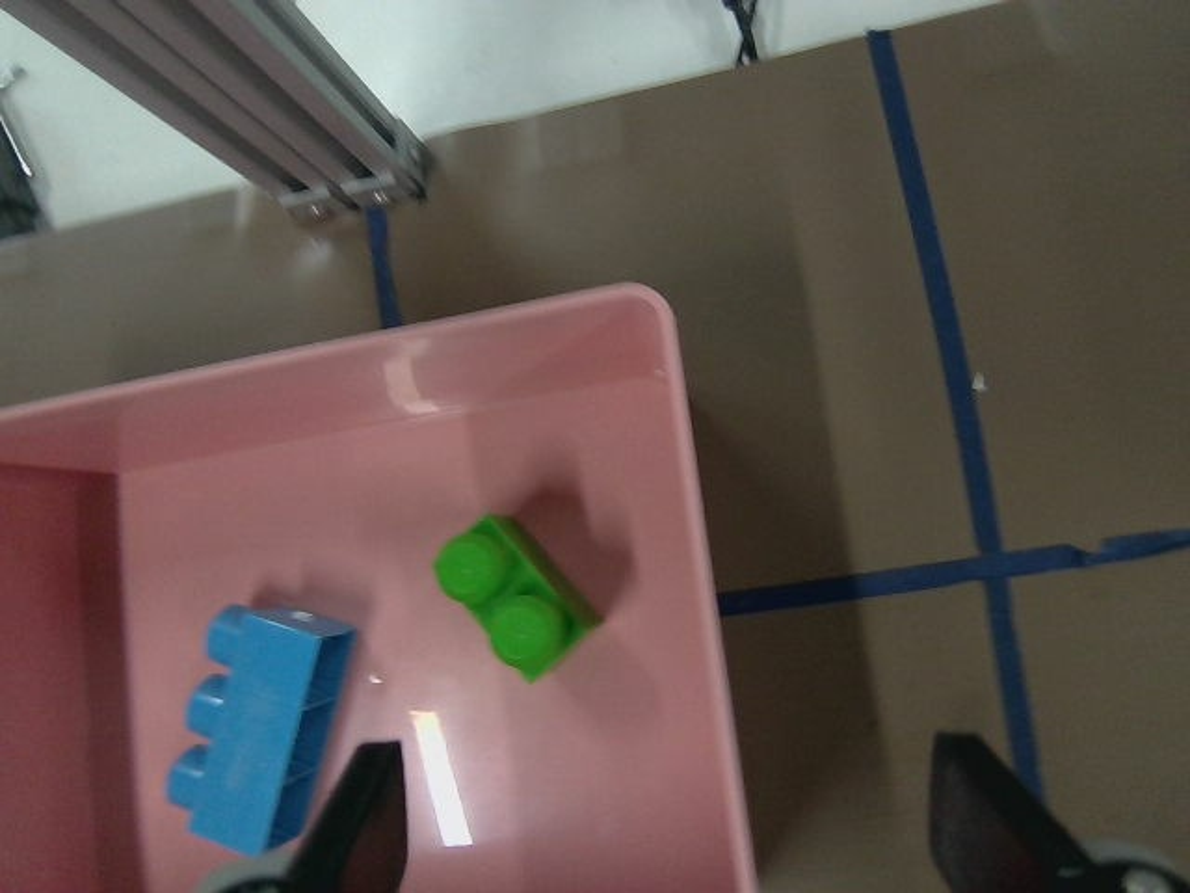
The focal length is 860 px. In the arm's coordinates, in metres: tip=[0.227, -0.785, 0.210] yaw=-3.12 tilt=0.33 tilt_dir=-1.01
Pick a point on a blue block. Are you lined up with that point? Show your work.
Blue block: at (266, 715)
Where the gripper would land: (703, 700)
Offset right in the image ≈ -0.184 m
Offset up in the image ≈ -0.013 m
Image right, in the arm's axes = (cos(yaw), sin(yaw)) = (cos(-3.12), sin(-3.12)) = (-1.000, -0.022)
Image up, in the arm's axes = (-sin(yaw), cos(yaw)) = (0.022, -1.000)
Move = offset right × image right + offset up × image up = -0.184 × (-1.000, -0.022) + (-0.013) × (0.022, -1.000) = (0.184, 0.017) m
New position = tip + move = (0.227, -0.785) + (0.184, 0.017) = (0.411, -0.768) m
Length of the move = √(0.184² + 0.017²) = 0.185 m
Lined up (within 0.02 m)? 0.185 ≥ 0.02, so no
